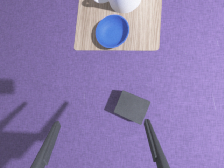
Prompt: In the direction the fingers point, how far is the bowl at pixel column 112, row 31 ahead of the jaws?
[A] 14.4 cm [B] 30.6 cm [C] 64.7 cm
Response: B

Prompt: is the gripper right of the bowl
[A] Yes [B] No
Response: B

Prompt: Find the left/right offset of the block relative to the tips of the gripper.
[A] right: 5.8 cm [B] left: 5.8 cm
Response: A

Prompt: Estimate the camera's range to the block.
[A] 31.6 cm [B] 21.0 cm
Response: A

